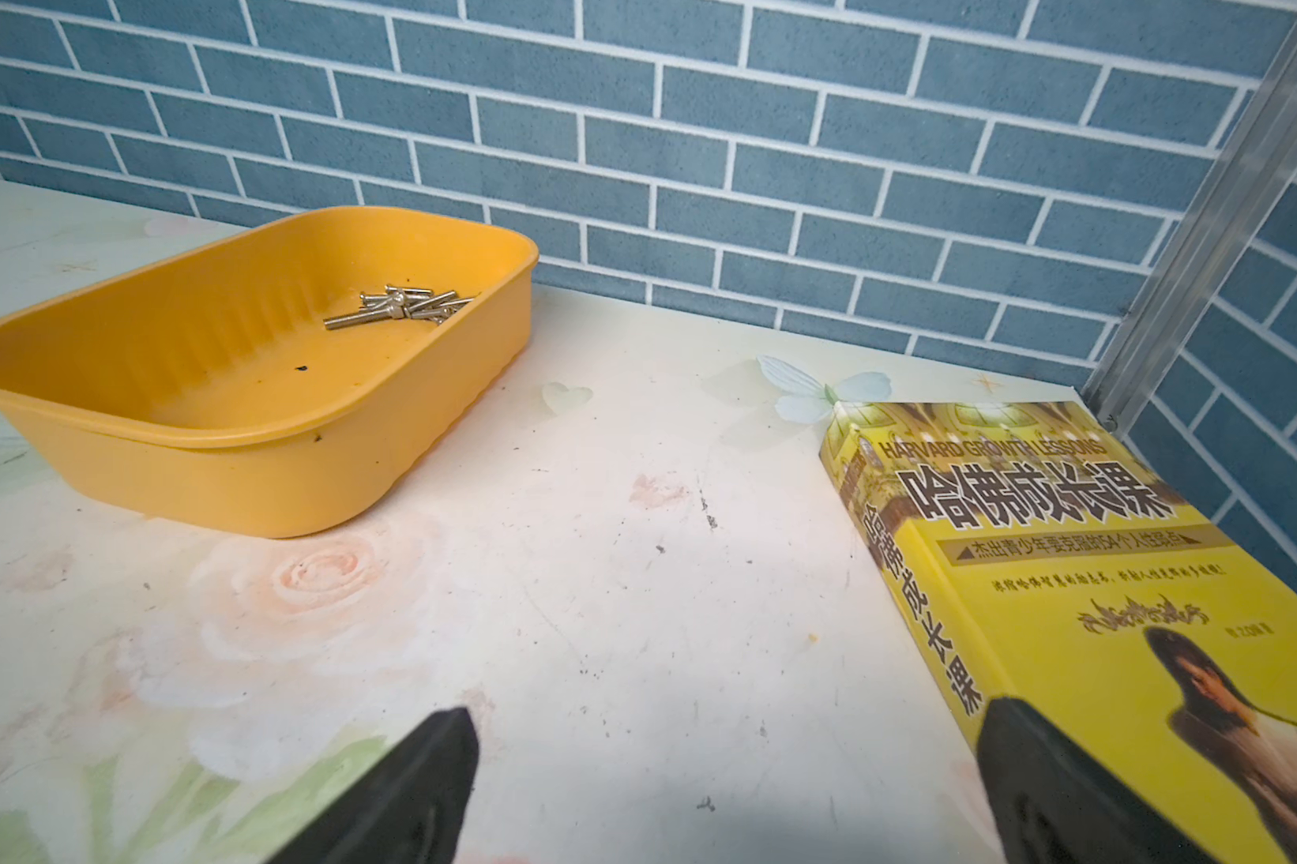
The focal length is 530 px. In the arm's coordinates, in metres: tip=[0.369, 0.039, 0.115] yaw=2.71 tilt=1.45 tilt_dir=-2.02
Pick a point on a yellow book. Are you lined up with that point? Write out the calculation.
Yellow book: at (1095, 587)
Going straight down, the gripper lands: below the picture
Gap right in the picture ≈ 0.170 m
Gap up in the picture ≈ 0.101 m
Picture right, in the arm's axes = (cos(yaw), sin(yaw)) = (cos(2.71), sin(2.71)) = (-0.908, 0.418)
Picture up, in the arm's axes = (-sin(yaw), cos(yaw)) = (-0.418, -0.908)
Move = gap right × picture right + gap up × picture up = 0.170 × (-0.908, 0.418) + 0.101 × (-0.418, -0.908) = (-0.197, -0.021) m
Goal = tip + move = (0.369, 0.039) + (-0.197, -0.021) = (0.172, 0.018) m
Length of the move = √((-0.197)² + (-0.021)²) = 0.198 m
Lined up (within 0.02 m)? 0.198 ≥ 0.02, so no
